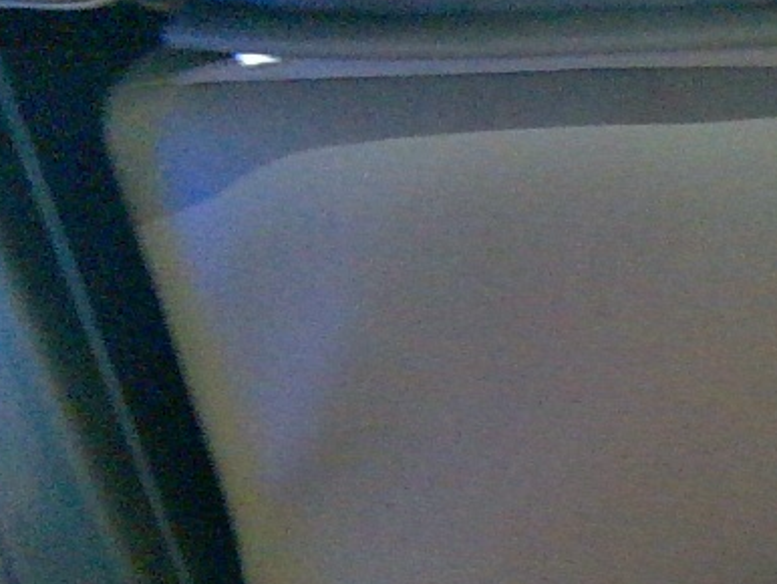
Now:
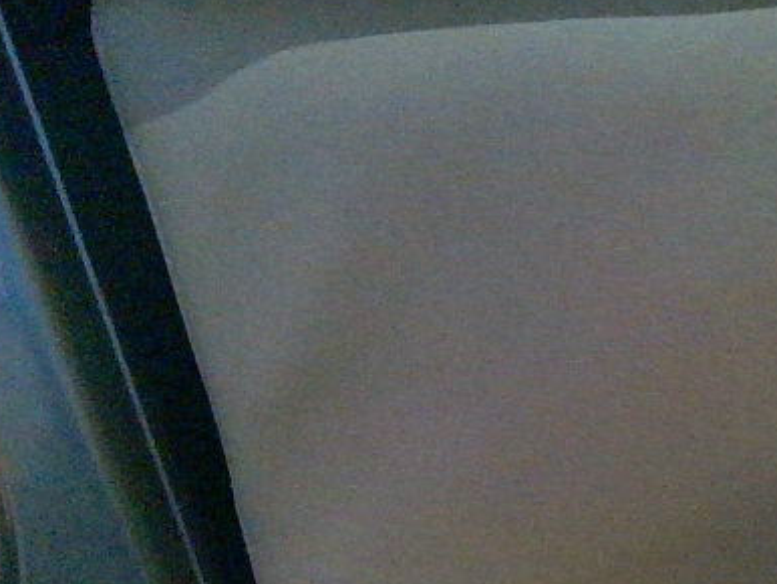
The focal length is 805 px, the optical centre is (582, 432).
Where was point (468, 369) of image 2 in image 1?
[477, 456]
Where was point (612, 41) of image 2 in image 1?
[625, 149]
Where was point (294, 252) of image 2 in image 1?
[306, 344]
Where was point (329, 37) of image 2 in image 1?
[343, 143]
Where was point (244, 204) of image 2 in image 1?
[256, 299]
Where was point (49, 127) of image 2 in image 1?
[64, 226]
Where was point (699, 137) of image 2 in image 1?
[709, 240]
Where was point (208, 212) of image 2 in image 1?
[220, 306]
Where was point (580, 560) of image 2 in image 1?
out of view
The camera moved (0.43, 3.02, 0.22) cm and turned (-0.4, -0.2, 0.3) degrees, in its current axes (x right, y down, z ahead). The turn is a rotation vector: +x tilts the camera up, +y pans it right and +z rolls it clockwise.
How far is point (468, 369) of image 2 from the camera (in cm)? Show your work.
In image 1: (477, 456)
Lens distortion: small
With the camera's turn undone = (477, 456) rotated by (0.4, 0.2, -0.3) degrees = (480, 451)
Shift in y = 451 − 369 = 82 px
Pixels from centre = 451 − 432 = 19 px
Depth = (focal length × move down − pixels from centre × move ahead) ÷ shift = (805 × 3.02 − 19 × 0.22) ÷ 82 = (2431.1 − 4.18) ÷ 82 = 2426.92 ÷ 82 = 29.6 cm
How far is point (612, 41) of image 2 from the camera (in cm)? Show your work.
In image 1: (625, 149)
Lens distortion: small
With the camera's turn undone = (625, 149) rotated by (0.4, 0.2, -0.3) degrees = (626, 142)
Shift in y = 142 − 41 = 101 px
Pixels from centre = 142 − 432 = -290 px
Depth = (focal length × move down − pixels from centre × move ahead) ÷ shift = (805 × 3.02 − (-290) × 0.22) ÷ 101 = (2431.1 − (-63.8)) ÷ 101 = 2494.9 ÷ 101 = 24.7 cm
